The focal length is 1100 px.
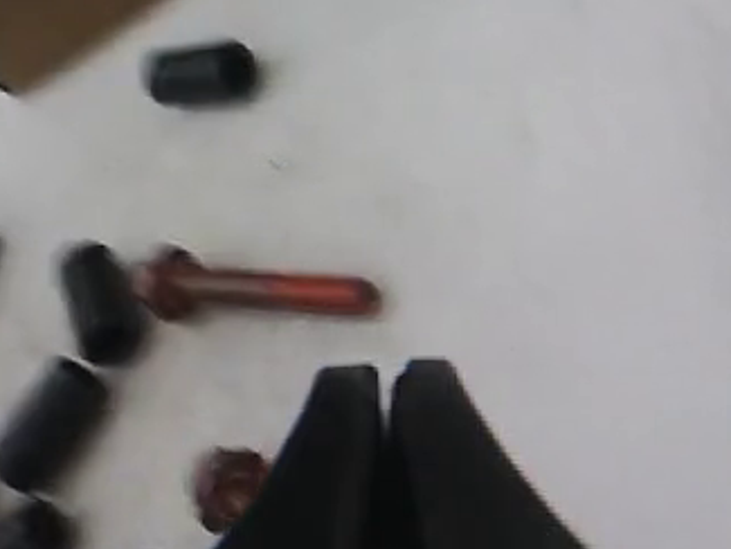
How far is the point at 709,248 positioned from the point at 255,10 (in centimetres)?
18.6

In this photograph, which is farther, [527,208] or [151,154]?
[151,154]

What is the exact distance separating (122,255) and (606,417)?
17.5cm

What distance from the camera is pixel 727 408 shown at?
0.221m

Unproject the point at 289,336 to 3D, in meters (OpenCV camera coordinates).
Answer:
(-0.020, 0.016, 0.295)

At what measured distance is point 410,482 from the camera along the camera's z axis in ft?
0.313

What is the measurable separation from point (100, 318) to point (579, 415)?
0.501 ft

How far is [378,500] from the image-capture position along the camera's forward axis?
0.101 meters

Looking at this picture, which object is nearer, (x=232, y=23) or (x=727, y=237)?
(x=727, y=237)

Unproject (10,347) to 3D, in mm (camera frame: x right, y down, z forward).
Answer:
(-116, 23, 366)

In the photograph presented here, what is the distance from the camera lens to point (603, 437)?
233 millimetres

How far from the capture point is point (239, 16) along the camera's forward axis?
14.34 inches

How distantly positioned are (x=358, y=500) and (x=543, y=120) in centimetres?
19.1

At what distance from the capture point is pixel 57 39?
41.9 centimetres

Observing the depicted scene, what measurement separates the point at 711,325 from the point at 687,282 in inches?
0.44

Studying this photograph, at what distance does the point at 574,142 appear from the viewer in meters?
0.264

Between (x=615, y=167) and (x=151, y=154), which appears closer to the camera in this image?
(x=615, y=167)

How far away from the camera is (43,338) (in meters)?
0.357

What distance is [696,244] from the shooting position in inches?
9.34

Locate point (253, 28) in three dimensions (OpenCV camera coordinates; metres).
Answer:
(-0.037, -0.081, 0.357)

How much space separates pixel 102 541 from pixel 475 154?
14.2 cm
